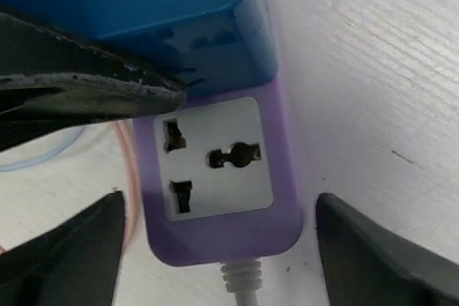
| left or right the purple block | Right |
